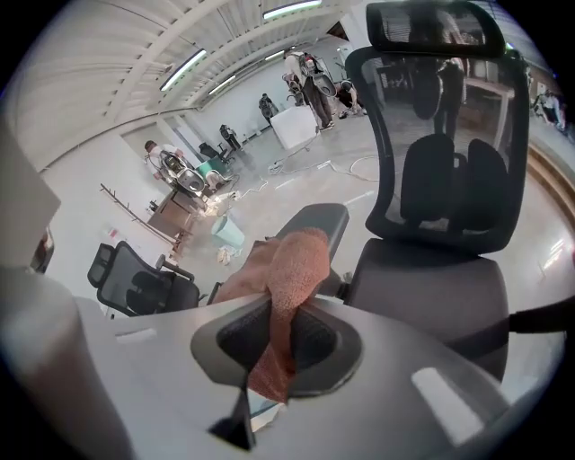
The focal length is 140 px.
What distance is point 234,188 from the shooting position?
2593mm

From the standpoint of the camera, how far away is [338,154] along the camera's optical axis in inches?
62.72

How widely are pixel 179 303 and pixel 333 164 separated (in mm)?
1927

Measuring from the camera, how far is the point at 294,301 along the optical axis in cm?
7.8

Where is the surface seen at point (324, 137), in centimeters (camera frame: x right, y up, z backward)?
(72.8, 158.7, -211.4)

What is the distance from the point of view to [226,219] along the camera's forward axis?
1.293m

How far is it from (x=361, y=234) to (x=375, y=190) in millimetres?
457

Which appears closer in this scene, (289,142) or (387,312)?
(387,312)

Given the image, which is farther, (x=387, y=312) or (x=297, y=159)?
(x=297, y=159)

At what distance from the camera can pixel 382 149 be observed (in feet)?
0.900

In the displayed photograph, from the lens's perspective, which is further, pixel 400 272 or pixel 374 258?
pixel 374 258

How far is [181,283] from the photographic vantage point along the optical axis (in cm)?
72.1

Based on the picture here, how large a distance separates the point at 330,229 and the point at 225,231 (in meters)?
1.231

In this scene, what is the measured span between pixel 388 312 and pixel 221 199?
9.302 ft

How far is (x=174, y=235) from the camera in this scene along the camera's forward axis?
7.397ft

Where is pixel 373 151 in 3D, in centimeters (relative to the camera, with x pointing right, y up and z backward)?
(106.0, 89.6, -131.8)

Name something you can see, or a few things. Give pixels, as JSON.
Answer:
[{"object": "office chair", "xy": [432, 288]}, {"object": "cloth", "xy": [288, 269]}]

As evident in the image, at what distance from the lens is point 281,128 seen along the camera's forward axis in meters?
2.296
